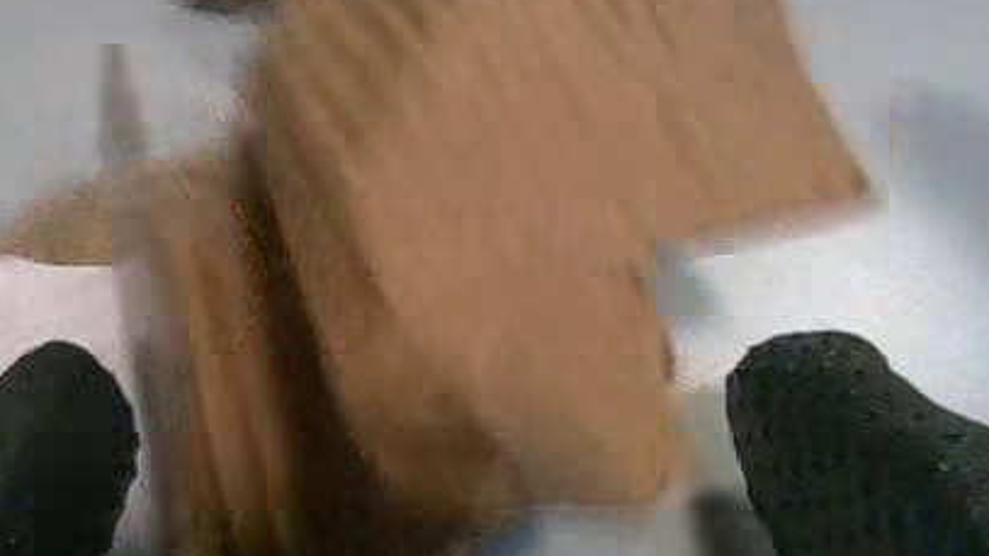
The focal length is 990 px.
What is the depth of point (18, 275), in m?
0.113
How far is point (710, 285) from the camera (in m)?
0.129
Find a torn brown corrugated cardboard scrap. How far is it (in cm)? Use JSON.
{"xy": [407, 268], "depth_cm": 7.4}
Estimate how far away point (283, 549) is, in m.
0.087
